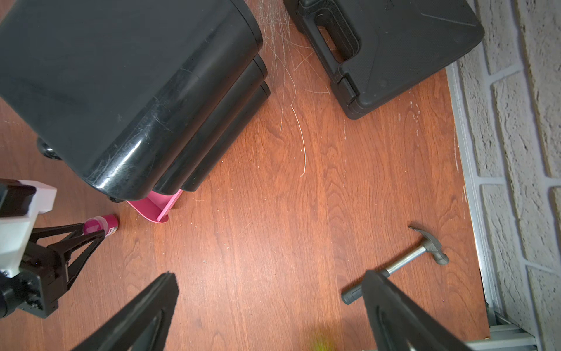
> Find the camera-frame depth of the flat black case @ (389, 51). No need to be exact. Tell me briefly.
Somewhere near 26 cm.
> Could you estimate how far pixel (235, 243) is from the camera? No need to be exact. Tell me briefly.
The depth is 33 cm.
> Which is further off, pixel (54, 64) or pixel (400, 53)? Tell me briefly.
I'd go with pixel (400, 53).
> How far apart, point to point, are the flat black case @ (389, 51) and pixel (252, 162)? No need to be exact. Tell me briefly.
I get 24 cm.
